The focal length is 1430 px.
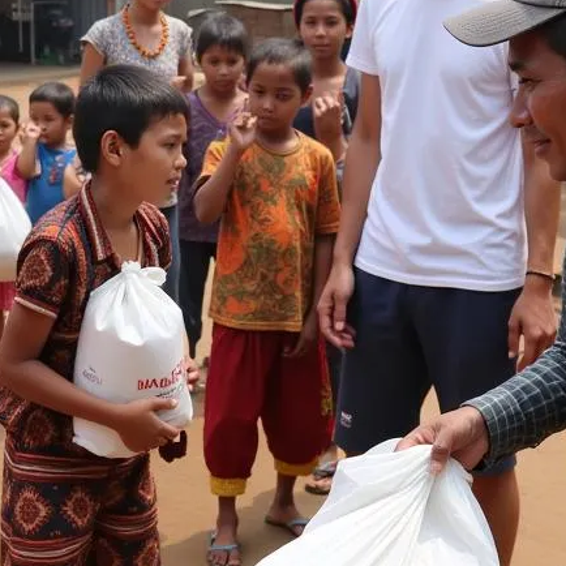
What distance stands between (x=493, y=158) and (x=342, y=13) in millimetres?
2018

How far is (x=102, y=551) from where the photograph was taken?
327 centimetres

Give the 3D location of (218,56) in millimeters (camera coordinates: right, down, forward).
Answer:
(-242, -845, 5325)

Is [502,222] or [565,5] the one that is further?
[502,222]

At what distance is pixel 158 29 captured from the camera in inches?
229

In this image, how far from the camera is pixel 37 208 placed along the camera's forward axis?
246 inches

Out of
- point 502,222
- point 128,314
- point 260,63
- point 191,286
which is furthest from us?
point 191,286

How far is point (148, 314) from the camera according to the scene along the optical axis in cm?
300

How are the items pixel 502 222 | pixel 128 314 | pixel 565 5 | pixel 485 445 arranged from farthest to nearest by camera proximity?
pixel 502 222 > pixel 128 314 > pixel 485 445 > pixel 565 5

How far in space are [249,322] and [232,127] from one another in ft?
2.14

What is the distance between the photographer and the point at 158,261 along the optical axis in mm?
3394

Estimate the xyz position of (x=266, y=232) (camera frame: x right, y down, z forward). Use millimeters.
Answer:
(-54, -163, 4630)

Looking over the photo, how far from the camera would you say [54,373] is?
302cm

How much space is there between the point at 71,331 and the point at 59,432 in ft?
0.73

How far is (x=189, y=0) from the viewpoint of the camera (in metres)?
26.2

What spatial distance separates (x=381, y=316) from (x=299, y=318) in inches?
36.0

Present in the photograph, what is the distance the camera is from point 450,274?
3615mm

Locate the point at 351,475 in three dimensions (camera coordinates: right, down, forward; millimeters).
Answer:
(113, 318, 2370)

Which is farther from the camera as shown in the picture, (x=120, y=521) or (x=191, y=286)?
(x=191, y=286)

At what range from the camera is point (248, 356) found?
4665 millimetres

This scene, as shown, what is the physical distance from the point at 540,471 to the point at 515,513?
192 centimetres

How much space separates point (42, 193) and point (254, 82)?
6.66ft

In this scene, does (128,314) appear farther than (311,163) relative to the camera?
No
